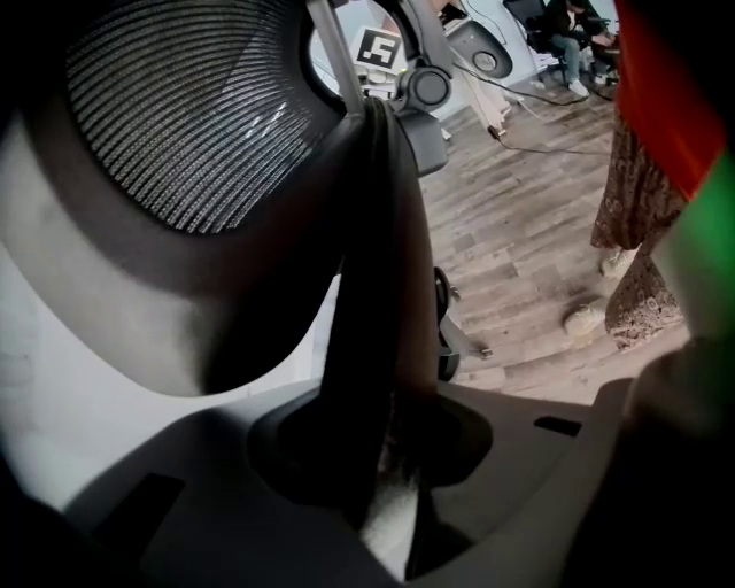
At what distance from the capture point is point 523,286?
67.4 centimetres

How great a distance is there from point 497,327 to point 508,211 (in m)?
0.68

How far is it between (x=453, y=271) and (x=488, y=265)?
20.2 centimetres

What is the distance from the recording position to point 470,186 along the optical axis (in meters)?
1.01

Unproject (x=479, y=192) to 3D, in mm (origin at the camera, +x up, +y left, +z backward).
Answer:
(681, -762, -954)

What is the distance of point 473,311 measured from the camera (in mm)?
809

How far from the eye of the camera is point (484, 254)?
850 millimetres

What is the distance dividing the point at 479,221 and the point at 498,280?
0.41 metres

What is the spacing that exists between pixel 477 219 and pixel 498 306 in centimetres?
55.6

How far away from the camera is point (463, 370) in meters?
0.75

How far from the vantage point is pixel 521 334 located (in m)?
0.62

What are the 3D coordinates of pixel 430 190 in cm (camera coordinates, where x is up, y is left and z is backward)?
(84.3, -51.8, -125.0)

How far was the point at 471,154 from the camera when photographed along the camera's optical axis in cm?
105.8

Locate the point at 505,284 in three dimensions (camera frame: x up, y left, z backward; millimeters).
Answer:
(44, -699, -734)

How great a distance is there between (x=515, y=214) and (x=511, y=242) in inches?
7.80

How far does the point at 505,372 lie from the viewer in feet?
2.04

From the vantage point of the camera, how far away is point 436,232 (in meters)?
1.10
